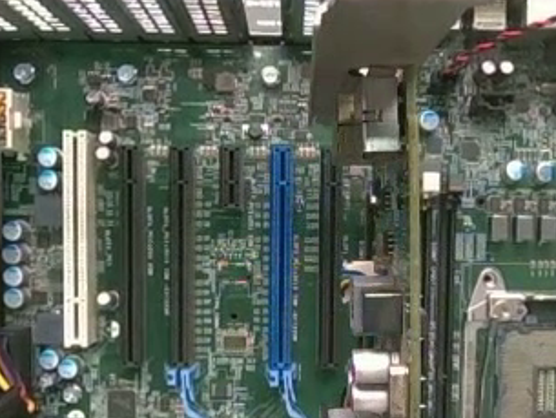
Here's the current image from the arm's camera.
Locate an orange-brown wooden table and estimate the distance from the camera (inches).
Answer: I can't see the orange-brown wooden table here.
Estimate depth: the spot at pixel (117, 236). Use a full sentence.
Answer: From where the picture was taken, the spot at pixel (117, 236) is about 11.9 inches away.
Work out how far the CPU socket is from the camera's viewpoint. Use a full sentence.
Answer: Measured from the camera, the CPU socket is 11.6 inches away.
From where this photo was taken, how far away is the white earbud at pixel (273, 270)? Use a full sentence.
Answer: There isn't a white earbud in this view.
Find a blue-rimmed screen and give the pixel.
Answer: This photo doesn't show any blue-rimmed screen.
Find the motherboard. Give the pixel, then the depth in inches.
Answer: (210, 249), 11.8 inches
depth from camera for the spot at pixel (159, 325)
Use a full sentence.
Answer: The distance from the camera to the spot at pixel (159, 325) is 11.8 inches.
